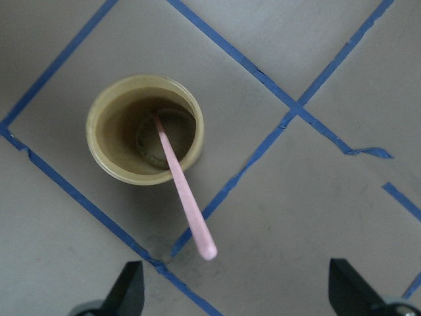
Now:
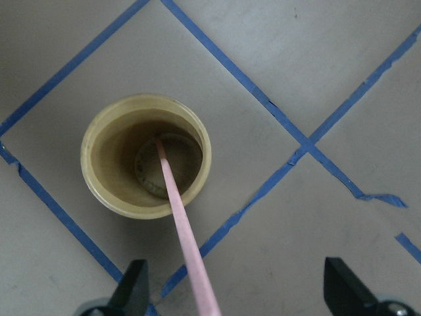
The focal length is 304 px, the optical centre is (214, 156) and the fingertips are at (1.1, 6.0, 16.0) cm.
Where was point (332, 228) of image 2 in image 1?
[323, 183]
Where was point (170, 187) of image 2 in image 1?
[169, 156]
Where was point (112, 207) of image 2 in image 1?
[119, 177]
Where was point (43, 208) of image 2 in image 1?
[55, 187]
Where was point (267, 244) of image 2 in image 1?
[264, 202]
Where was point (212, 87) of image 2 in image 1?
[201, 61]
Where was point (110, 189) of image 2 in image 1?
[116, 163]
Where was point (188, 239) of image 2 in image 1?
[187, 195]
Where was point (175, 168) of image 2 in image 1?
[173, 139]
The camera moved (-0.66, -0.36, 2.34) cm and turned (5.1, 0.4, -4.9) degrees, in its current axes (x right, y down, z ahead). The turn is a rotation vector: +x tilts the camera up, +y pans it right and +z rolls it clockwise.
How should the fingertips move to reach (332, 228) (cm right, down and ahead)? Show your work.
Same point in image 1: (323, 183)
Lens distortion: small
Corrected for the turn = (323, 183) rotated by (-5.1, -0.4, 4.9) degrees = (318, 220)
Shift in x = 318 - 332 = -14 px
Pixels from centre = 318 - 214 = 104 px
Depth = (focal length * move right - pixels from centre * move ahead) / shift = (304 * (-0.66) - 104 * 2.34) / (-14) = (-200.64 - 243.36) / (-14) = -444 / (-14) = 31.7 cm
Right of the camera = (x - centre x) * depth / focal length = (332 - 214) * 31.7 / 304 = 12.3 cm
Down from the camera = (y - centre y) * depth / focal length = (228 - 156) * 31.7 / 304 = 7.5 cm
Offset = (right, down, depth) - fingertips = (12.3, 7.5, 31.7) - (1.1, 6.0, 16.0) = (11.2, 1.5, 15.7) cm
Would the fingertips close on that exact spot? no
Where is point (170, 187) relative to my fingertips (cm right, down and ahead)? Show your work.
Same point in image 1: (169, 156)
Lens distortion: small
Corrected for the turn = (169, 156) rotated by (-5.1, -0.4, 4.9) degrees = (166, 179)
Shift in y = 179 - 187 = -8 px, too small to triangulate
Depth ~ 20.3 cm
Right of the camera = (x - centre x) * depth / focal length = (170 - 214) * 20.3 / 304 = -2.9 cm
Down from the camera = (y - centre y) * depth / focal length = (187 - 156) * 20.3 / 304 = 2.1 cm
Offset = (right, down, depth) - fingertips = (-2.9, 2.1, 20.3) - (1.1, 6.0, 16.0) = (-4.0, -3.9, 4.3) cm
Would the fingertips close on that exact spot? no
